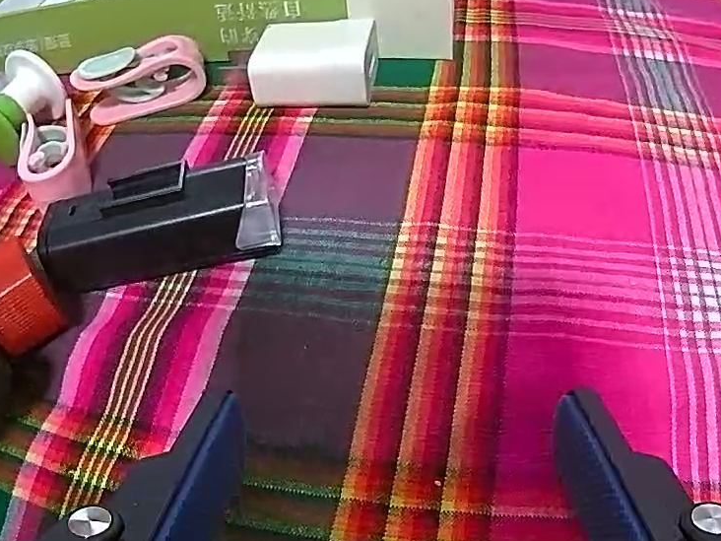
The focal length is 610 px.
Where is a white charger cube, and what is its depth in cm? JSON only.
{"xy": [302, 63], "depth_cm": 18.9}
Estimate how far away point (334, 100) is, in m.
0.196
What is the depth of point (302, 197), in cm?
17.4
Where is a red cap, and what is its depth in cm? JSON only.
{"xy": [18, 307], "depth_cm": 12.7}
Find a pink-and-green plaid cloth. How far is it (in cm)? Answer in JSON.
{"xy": [658, 187], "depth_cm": 16.9}
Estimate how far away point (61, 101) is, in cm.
19.8
